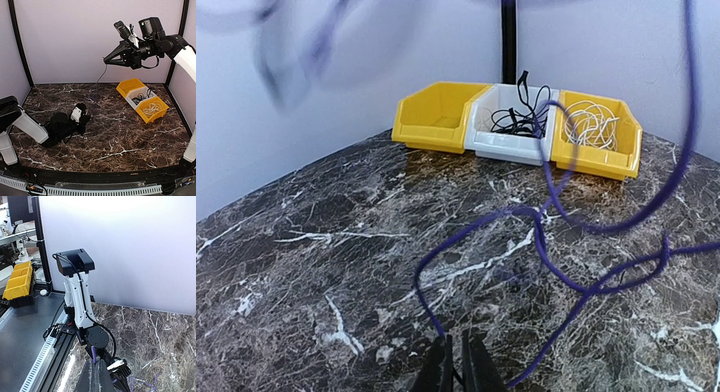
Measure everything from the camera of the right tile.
So how far away from us is point (339, 117) in this picture (inches)? Round it. -> 19
between the bins at (511, 145) and point (315, 266) which is further from camera -> bins at (511, 145)
What's the 3D distance point (315, 266) to the bins at (511, 145) (inches)? Round it. -> 11
which of point (281, 331) and point (450, 73) does the camera see from farther away -> point (450, 73)
Point (311, 49): how much farther than point (580, 263) (inches)? Round it. -> 6
